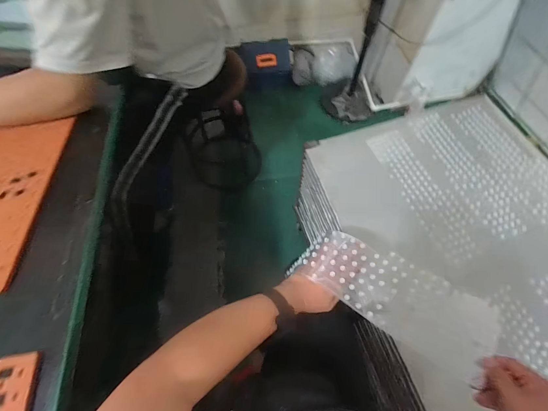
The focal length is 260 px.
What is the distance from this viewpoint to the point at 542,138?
0.70 meters

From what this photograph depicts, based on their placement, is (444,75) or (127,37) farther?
(444,75)

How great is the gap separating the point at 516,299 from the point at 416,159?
15.96 inches

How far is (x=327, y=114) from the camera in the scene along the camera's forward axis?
1543mm

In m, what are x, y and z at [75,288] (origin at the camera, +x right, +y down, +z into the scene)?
(-0.275, 0.114, 0.355)

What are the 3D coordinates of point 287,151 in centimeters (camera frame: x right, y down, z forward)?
(7.6, -30.2, 145.1)

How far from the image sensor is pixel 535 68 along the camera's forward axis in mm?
608

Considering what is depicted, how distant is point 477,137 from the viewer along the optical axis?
765 millimetres

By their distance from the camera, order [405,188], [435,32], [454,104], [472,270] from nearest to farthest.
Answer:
[472,270]
[405,188]
[454,104]
[435,32]

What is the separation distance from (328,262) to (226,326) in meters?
0.21

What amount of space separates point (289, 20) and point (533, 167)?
1377 millimetres

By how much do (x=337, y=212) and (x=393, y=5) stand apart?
3.932ft

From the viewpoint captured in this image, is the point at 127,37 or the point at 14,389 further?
the point at 127,37

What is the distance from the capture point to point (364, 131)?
0.81 m

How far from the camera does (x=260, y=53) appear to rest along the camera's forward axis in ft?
5.00

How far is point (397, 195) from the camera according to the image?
711mm

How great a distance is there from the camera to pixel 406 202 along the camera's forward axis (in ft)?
2.30

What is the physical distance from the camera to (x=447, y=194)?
700 mm

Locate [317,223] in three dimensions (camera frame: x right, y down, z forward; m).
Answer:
(0.145, 0.062, 0.864)

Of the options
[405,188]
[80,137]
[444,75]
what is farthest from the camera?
[444,75]

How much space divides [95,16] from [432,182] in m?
0.82

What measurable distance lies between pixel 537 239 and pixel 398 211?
0.32 m
